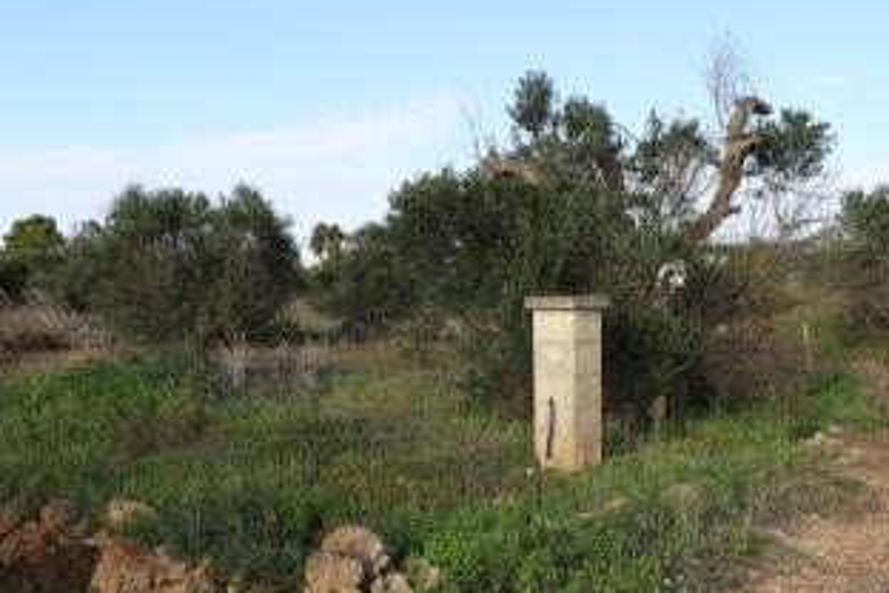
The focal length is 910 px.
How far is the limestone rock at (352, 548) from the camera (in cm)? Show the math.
Opposite edges: (327, 533), (392, 561)
Real span ≈ 38.6 cm
Span in the image = √((392 - 327)² + (561 - 533)²) = 71 px
Distance from the camera = focal length × real span / span in the image = 910 × 38.6 / 71 = 494.7 cm
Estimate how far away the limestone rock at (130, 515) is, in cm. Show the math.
Opposite edges: (102, 515), (158, 518)
Real span ≈ 36.4 cm
Span in the image = √((158 - 102)² + (518 - 515)²) = 56 px
Distance from the camera = focal length × real span / span in the image = 910 × 36.4 / 56 = 591.5 cm
